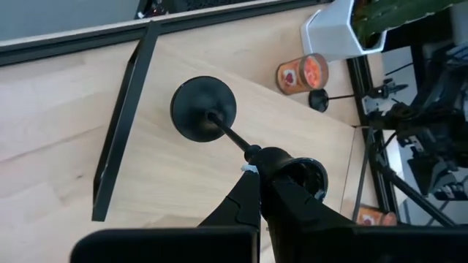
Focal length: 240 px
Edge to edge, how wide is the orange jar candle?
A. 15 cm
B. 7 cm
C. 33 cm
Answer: B.
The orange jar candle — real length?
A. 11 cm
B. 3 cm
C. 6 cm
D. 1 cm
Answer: A.
